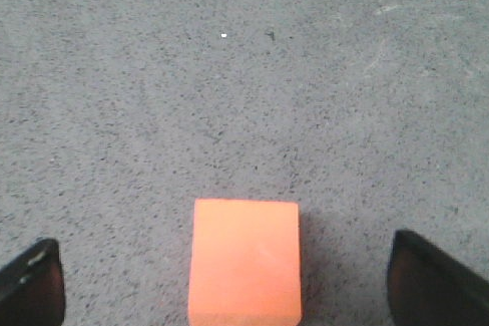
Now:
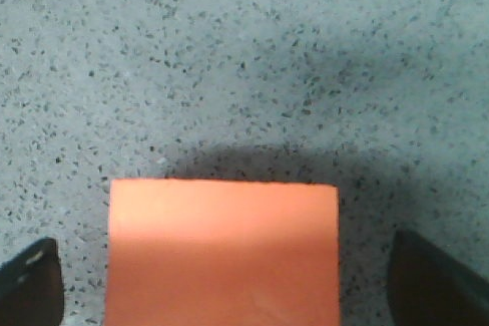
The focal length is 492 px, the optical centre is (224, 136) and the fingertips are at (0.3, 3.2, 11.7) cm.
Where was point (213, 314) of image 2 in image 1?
[241, 257]
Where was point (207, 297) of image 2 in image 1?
[238, 250]
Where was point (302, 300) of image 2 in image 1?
[281, 252]
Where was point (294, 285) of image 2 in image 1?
[278, 245]
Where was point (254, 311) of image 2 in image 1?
[259, 256]
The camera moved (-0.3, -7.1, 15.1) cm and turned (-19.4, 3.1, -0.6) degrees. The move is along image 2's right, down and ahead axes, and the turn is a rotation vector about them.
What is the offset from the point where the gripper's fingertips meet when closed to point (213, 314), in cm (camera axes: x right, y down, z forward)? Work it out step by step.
In image 1: (241, 257)
Lens distortion: small
With the camera's turn undone = (241, 257) rotated by (19.4, -3.1, 0.6) degrees = (214, 88)
Disparity in y = 88 − 314 = -226 px
Pixels from centre = 88 − 136 = -48 px
Depth = (focal length × move down − pixels from centre × move ahead) ÷ disparity = (492 × (-7.1) − (-48) × 15.1) ÷ (-226) = (-3493.2 − (-724.8)) ÷ (-226) = -2768.4 ÷ (-226) = 12.2 cm
Right of the camera = (x − centre x) × depth ÷ focal length = (213 − 224) × 12.2 ÷ 492 = -0.3 cm
Down from the camera = (y − centre y) × depth ÷ focal length = (314 − 136) × 12.2 ÷ 492 = 4.4 cm
From the fingertips = (right, down, depth) − fingertips = (-0.3, 4.4, 12.2) − (0.3, 3.2, 11.7) = (-0.6, 1.2, 0.5) cm
If I closed now, would that point be between the fingertips? maybe
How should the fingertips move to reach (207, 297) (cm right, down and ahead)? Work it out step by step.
In image 1: (238, 250)
Lens distortion: small
With the camera's turn undone = (238, 250) rotated by (19.4, -3.1, 0.6) degrees = (211, 81)
Disparity in y = 81 − 297 = -216 px
Pixels from centre = 81 − 136 = -55 px
Depth = (focal length × move down − pixels from centre × move ahead) ÷ disparity = (492 × (-7.1) − (-55) × 15.1) ÷ (-216) = (-3493.2 − (-830.5)) ÷ (-216) = -2662.7 ÷ (-216) = 12.3 cm
Right of the camera = (x − centre x) × depth ÷ focal length = (207 − 224) × 12.3 ÷ 492 = -0.4 cm
Down from the camera = (y − centre y) × depth ÷ focal length = (297 − 136) × 12.3 ÷ 492 = 4.0 cm
From the fingertips = (right, down, depth) − fingertips = (-0.4, 4.0, 12.3) − (0.3, 3.2, 11.7) = (-0.7, 0.8, 0.6) cm
If I closed now, would that point be between the fingertips? yes
